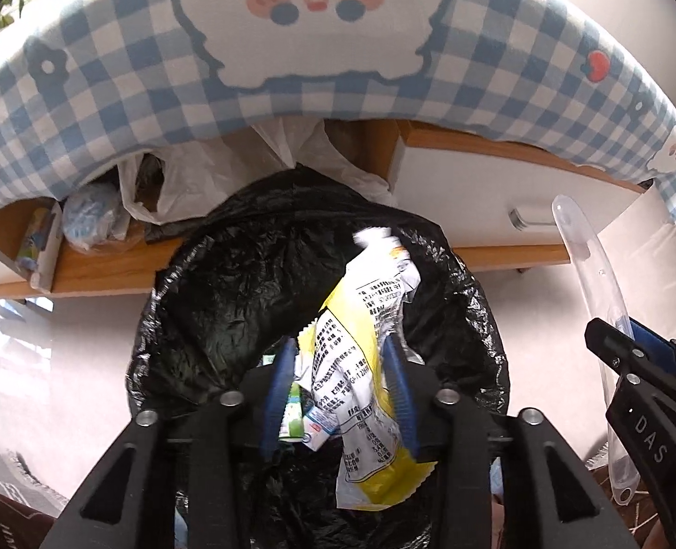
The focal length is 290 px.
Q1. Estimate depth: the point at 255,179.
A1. Approx. 9.6 in

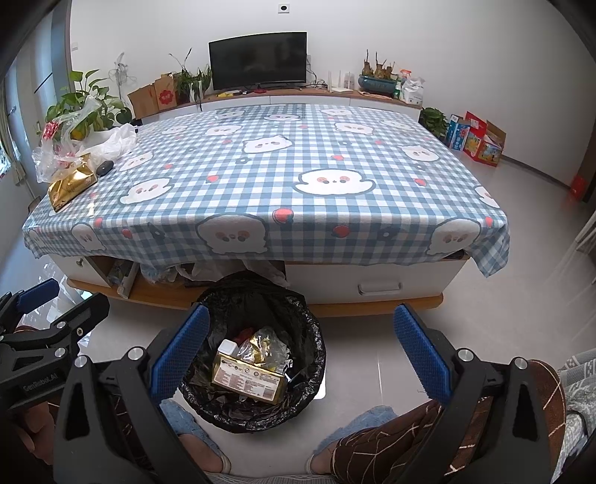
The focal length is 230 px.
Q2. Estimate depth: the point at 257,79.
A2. Approx. 54.9 in

